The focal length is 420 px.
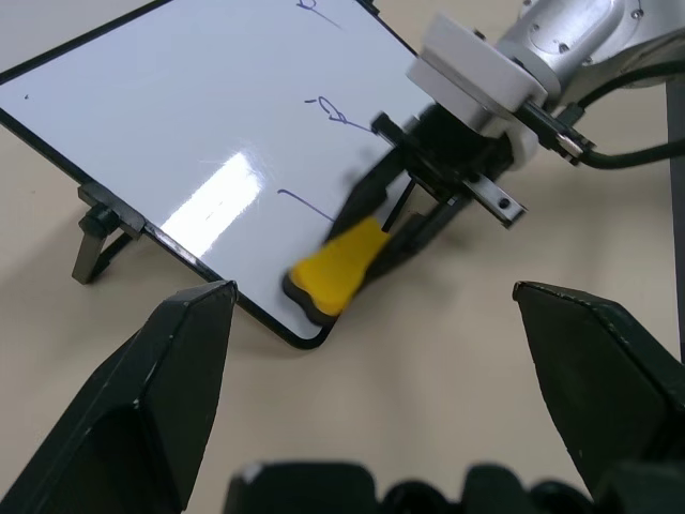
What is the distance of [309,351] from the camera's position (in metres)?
0.222

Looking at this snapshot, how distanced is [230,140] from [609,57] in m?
0.196

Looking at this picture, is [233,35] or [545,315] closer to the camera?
[545,315]

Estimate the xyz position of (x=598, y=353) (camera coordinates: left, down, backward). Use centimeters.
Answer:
(-4.4, 1.6, -7.1)

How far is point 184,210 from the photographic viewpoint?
0.210m

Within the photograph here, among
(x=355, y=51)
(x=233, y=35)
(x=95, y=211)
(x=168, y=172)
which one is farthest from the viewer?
(x=355, y=51)

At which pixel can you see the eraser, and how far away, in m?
(340, 268), 0.222 m

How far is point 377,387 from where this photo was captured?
207 millimetres

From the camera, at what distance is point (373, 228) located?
0.794 ft

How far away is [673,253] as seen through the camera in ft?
0.806

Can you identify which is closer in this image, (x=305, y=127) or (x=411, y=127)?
(x=411, y=127)

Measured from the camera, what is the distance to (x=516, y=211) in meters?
0.203

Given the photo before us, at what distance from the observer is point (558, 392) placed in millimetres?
83

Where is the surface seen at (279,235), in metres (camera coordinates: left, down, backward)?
(0.034, -0.014, -0.231)

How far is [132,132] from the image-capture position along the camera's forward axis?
211mm

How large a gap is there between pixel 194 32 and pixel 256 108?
60 millimetres

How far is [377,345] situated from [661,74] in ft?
0.638

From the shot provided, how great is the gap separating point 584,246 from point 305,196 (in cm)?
17.1
